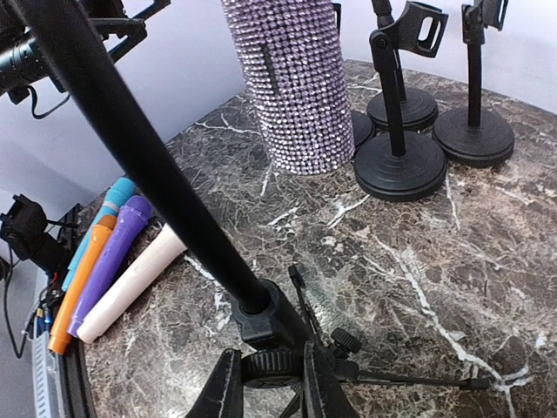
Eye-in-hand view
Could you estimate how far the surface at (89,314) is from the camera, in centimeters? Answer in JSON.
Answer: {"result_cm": 31.0}
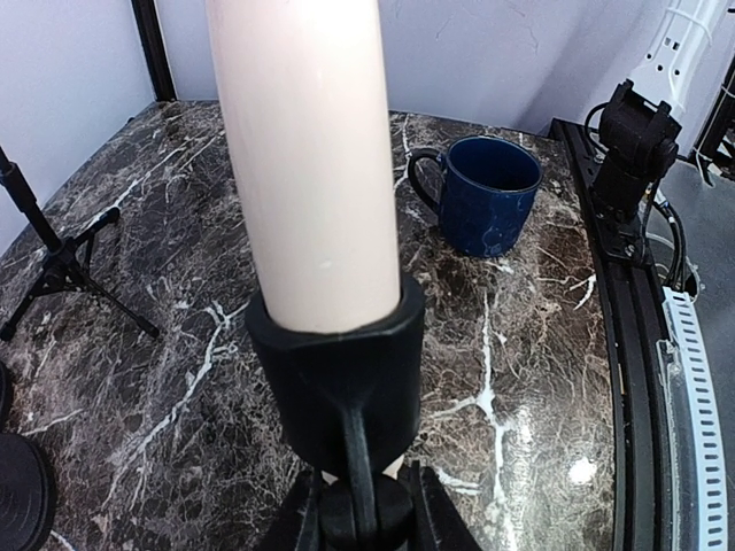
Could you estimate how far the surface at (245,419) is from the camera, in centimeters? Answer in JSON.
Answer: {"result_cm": 26.6}
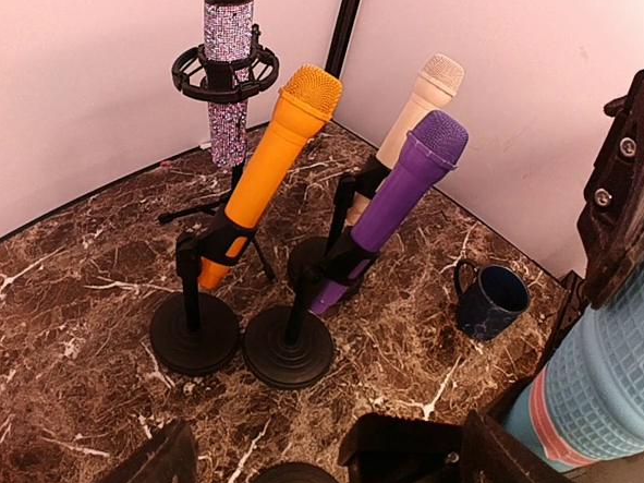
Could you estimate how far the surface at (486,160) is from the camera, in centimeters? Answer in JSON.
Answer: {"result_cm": 72.6}
